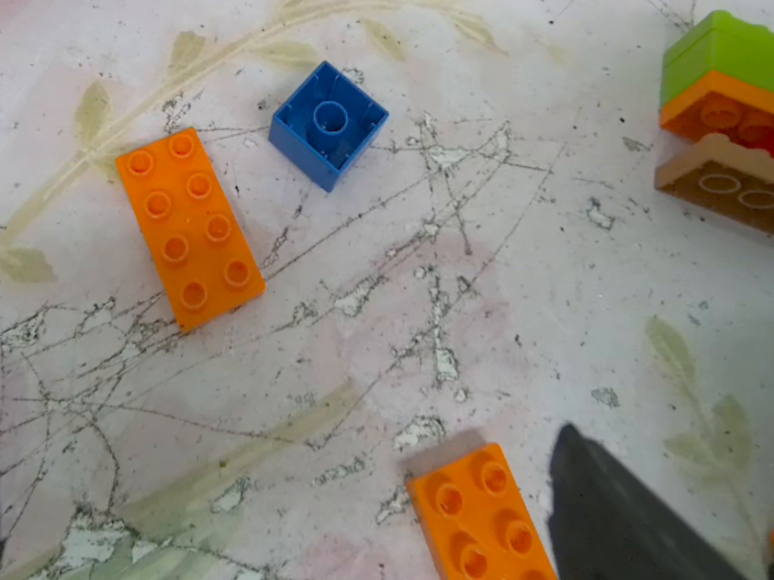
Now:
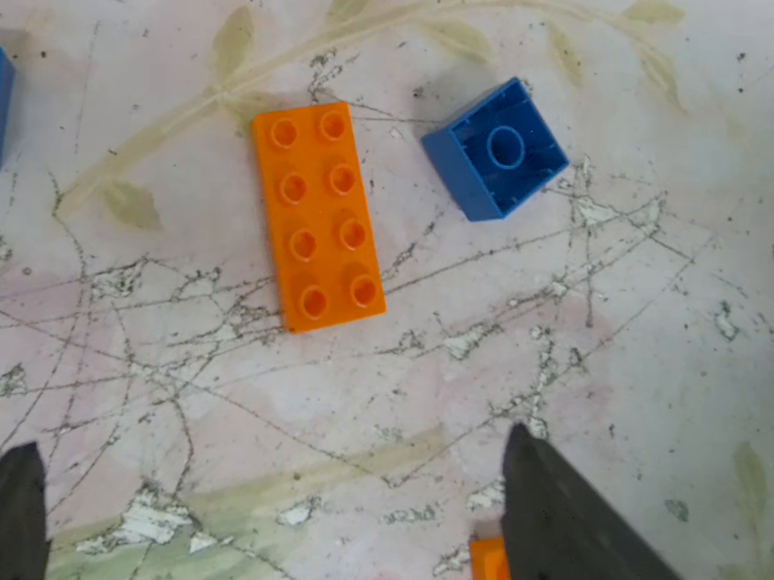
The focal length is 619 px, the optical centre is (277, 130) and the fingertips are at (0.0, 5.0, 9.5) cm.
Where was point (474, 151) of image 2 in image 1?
[305, 129]
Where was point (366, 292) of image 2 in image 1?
[239, 272]
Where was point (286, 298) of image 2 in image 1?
[173, 302]
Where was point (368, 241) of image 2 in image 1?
[234, 232]
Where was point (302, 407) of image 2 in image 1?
[214, 398]
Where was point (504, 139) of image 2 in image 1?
[328, 111]
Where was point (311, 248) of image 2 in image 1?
[181, 249]
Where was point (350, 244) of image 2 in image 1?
[215, 236]
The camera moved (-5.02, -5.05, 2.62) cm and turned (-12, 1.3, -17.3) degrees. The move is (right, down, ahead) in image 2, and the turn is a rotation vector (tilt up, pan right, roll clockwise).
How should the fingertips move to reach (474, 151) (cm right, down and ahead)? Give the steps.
Same point in image 1: (305, 129)
Lens distortion: small
With the camera's turn undone = (305, 129) rotated by (12, -1.3, 17.3) degrees = (310, 6)
Shift in x = 310 − 474 = -164 px
Pixels from centre = 310 − 277 = 33 px
Depth = (focal length × move right − pixels from centre × move ahead) / shift = (619 × (-5.02) − 33 × 2.62) / (-164) = (-3107.38 − 86.46) / (-164) = -3193.84 / (-164) = 19.5 cm
Right of the camera = (x − centre x) × depth / focal length = (474 − 277) × 19.5 / 619 = 6.2 cm
Down from the camera = (y − centre y) × depth / focal length = (151 − 130) × 19.5 / 619 = 0.7 cm
From the fingertips = (right, down, depth) − fingertips = (6.2, 0.7, 19.5) − (0.0, 5.0, 9.5) = (6.2, -4.3, 10.0) cm
Would closing now pinch that exact spot? no
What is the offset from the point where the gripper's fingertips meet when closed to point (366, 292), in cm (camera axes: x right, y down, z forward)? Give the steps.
Same point in image 1: (239, 272)
Lens distortion: small
With the camera's turn undone = (239, 272) rotated by (12, -1.3, 17.3) degrees = (206, 123)
Shift in y = 123 − 292 = -169 px
Pixels from centre = 123 − 130 = -7 px
Depth = (focal length × move down − pixels from centre × move ahead) / shift = (619 × (-5.05) − (-7) × 2.62) / (-169) = (-3125.95 − (-18.34)) / (-169) = -3107.61 / (-169) = 18.4 cm
Right of the camera ≈ 2.6 cm
Down from the camera ≈ 4.5 cm
From the fingertips = (right, down, depth) − fingertips = (2.6, 4.5, 18.4) − (0.0, 5.0, 9.5) = (2.6, -0.5, 8.9) cm
Would closing now pinch that exact spot? no
